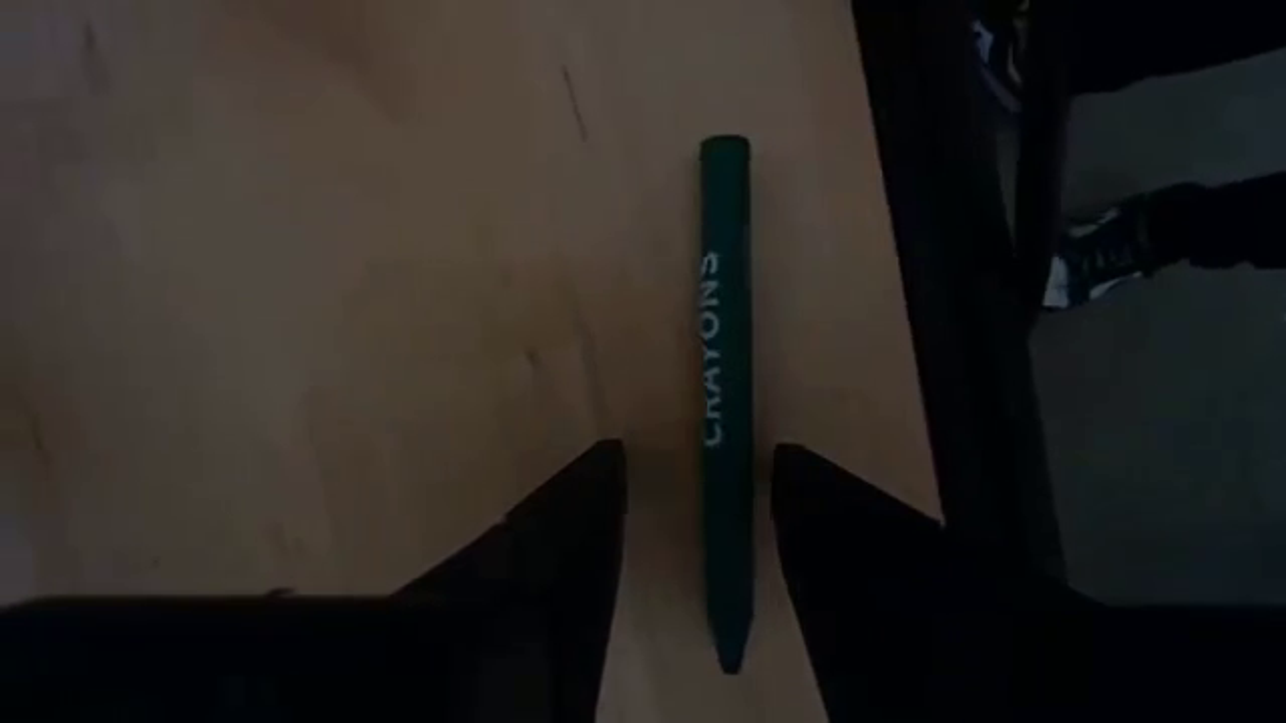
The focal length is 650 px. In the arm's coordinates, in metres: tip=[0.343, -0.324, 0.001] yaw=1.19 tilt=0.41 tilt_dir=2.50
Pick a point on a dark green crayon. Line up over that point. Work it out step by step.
Dark green crayon: at (724, 362)
Spot straight below the gripper: (707, 480)
Gap right in the image ≈ 0.003 m
Gap up in the image ≈ 0.019 m
Image right, in the arm's axes = (cos(yaw), sin(yaw)) = (cos(1.19), sin(1.19)) = (0.372, 0.928)
Image up, in the arm's axes = (-sin(yaw), cos(yaw)) = (-0.928, 0.372)
Move = gap right * image right + gap up * image up = 0.003 * (0.372, 0.928) + 0.019 * (-0.928, 0.372) = (-0.017, 0.010) m
Target = tip + move = (0.343, -0.324) + (-0.017, 0.010) = (0.326, -0.314) m
Distance to move = sqrt((-0.017)^2 + 0.010^2) = 0.01972 m
Lined up already (within 0.02 m)? 0.01972 < 0.02, so yes
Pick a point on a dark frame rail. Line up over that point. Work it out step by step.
Dark frame rail: at (945, 260)
Spot straight below the gripper: (707, 480)
Gap right in the image ≈ 0.044 m
Gap up in the image ≈ 0.038 m
Image right, in the arm's axes = (cos(yaw), sin(yaw)) = (cos(1.19), sin(1.19)) = (0.372, 0.928)
Image up, in the arm's axes = (-sin(yaw), cos(yaw)) = (-0.928, 0.372)
Move = gap right * image right + gap up * image up = 0.044 * (0.372, 0.928) + 0.038 * (-0.928, 0.372) = (-0.019, 0.055) m
Target = tip + move = (0.343, -0.324) + (-0.019, 0.055) = (0.324, -0.269) m
Distance to move = sqrt((-0.019)^2 + 0.055^2) = 0.058 m
Lined up already (within 0.02 m)? 0.058 >= 0.02, so no
